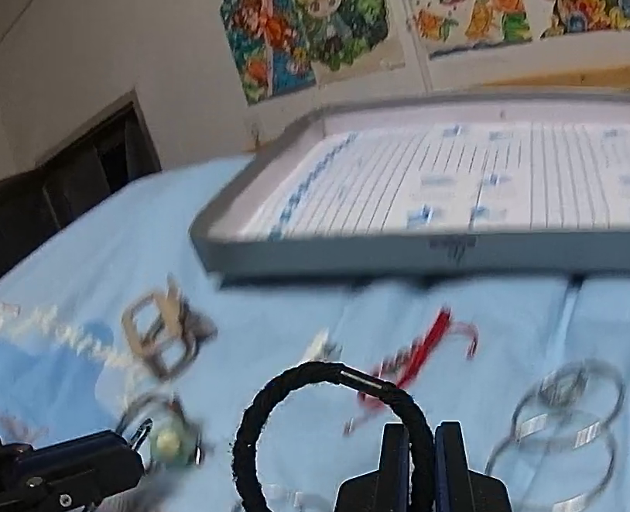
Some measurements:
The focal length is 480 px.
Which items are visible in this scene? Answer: Visible items include a black braided loop, a red corded item, silver-coloured rings, a tan frame-shaped item, a greenish round item, a grey-rimmed tray with a lined surface, and colourful pictures on the wall.
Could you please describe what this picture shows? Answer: The picture shows a robotic gripper holding a black braided loop above a light blue cloth on which small accessories and a shallow tray are placed.
how far apart the green-yellow charm seen at (169, 441) and the spot at pixel (141, 400) Answer: 76 millimeters
What's the range from the camera to the spot at pixel (141, 400)? Answer: 272 millimeters
Which is further off, the green-yellow charm seen at (169, 441) or the spot at pixel (72, 228)? Answer: The spot at pixel (72, 228)
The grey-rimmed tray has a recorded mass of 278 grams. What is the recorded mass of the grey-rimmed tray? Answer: The recorded mass of the grey-rimmed tray is 278 grams.
